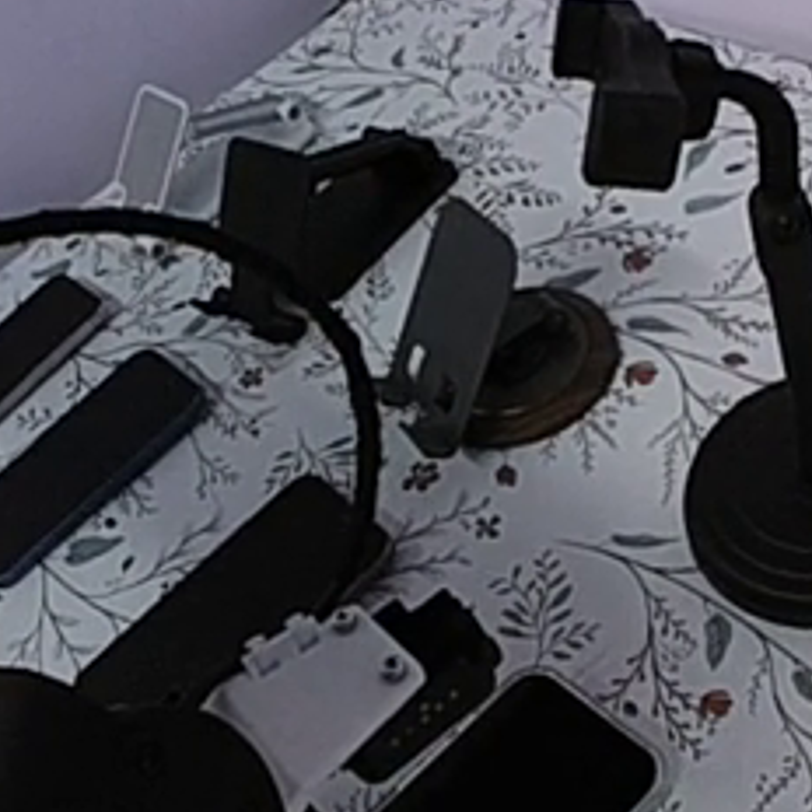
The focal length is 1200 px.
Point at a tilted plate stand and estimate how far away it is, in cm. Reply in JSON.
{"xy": [470, 309], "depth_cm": 49.9}
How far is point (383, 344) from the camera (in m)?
0.59
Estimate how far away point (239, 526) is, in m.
0.52
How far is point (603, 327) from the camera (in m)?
0.54
